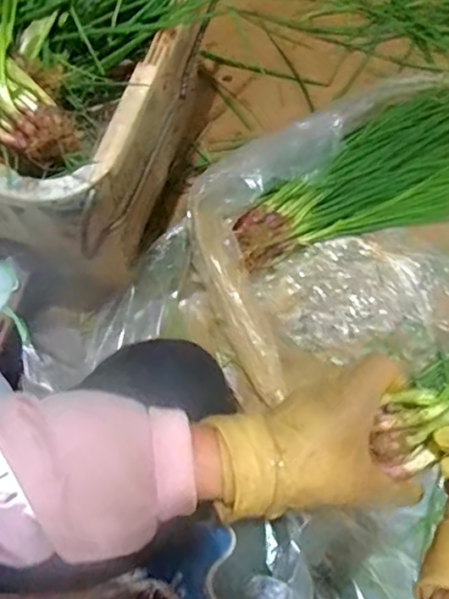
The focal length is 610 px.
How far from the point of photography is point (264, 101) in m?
1.028

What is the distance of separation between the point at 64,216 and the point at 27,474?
14.46 inches

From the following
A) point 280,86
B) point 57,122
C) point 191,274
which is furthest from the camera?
point 280,86

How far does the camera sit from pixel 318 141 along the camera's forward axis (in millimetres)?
865

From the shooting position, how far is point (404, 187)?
0.937 m

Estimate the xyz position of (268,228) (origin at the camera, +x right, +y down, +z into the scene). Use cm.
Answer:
(6.1, -9.9, 83.5)

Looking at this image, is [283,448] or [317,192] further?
[317,192]

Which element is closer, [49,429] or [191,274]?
[49,429]

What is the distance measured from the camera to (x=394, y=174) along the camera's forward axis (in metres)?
0.930

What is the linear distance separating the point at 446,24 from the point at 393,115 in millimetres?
263

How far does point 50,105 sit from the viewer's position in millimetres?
577

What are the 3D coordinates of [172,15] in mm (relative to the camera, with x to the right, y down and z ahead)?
(-56, -303, 629)

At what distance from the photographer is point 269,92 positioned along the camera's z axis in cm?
102.8

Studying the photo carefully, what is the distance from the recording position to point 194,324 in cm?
80.5

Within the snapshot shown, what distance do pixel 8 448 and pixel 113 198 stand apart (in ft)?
1.296

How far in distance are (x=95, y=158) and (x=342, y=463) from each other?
0.357m

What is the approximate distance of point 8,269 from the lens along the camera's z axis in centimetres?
77.9

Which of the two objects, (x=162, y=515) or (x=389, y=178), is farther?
(x=389, y=178)

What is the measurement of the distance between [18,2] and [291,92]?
0.556m

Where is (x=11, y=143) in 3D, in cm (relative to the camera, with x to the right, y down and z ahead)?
(-20.6, -15.1, 57.6)

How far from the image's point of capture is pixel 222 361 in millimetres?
779

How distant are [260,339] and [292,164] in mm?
268

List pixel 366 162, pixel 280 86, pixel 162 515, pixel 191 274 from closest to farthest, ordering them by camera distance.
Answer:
pixel 162 515 < pixel 191 274 < pixel 366 162 < pixel 280 86
